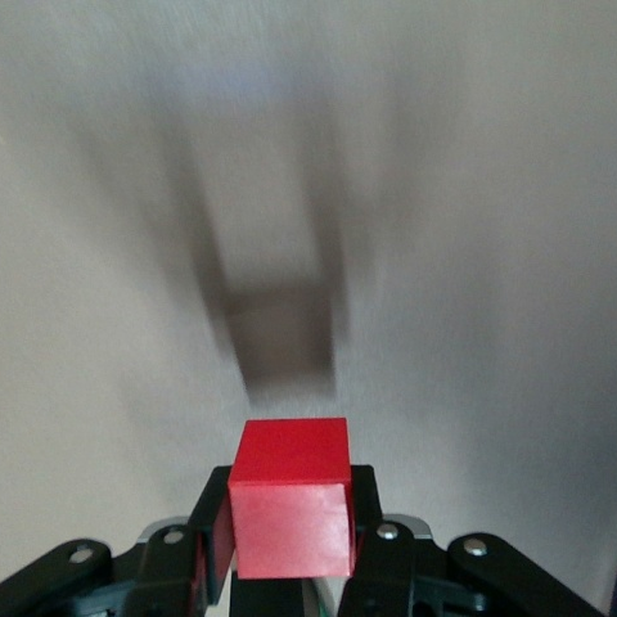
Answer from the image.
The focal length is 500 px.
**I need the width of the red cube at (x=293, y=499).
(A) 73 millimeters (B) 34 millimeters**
(B)

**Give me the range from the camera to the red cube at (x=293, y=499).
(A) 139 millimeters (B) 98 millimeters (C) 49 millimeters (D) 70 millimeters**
(A)

